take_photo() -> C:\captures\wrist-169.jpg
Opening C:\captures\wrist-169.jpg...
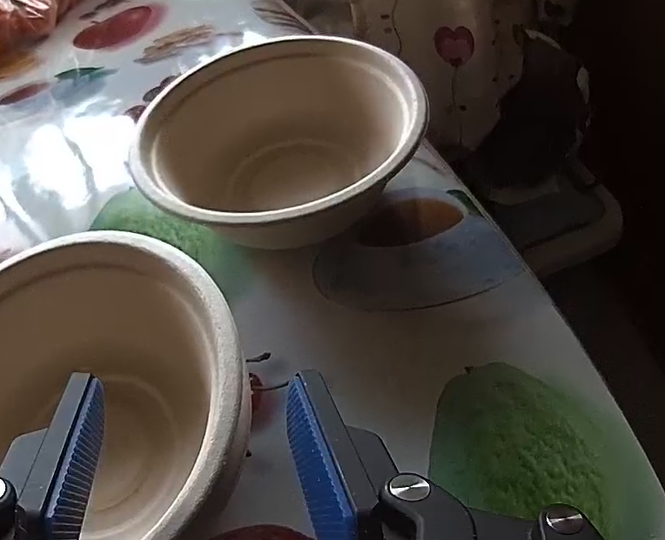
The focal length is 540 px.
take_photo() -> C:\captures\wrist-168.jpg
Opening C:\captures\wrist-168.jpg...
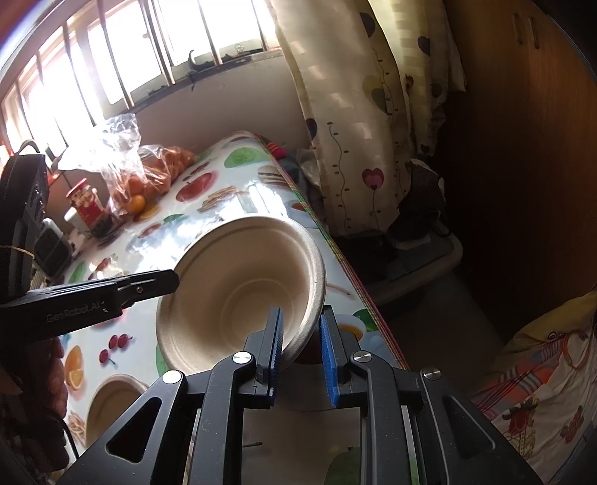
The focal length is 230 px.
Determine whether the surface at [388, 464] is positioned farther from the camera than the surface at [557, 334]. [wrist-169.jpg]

No

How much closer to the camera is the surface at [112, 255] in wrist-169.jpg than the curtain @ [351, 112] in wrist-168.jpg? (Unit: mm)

166mm

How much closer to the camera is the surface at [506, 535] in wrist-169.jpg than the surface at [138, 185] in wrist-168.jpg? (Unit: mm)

288mm

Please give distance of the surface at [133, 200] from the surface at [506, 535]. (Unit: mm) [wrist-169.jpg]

250mm

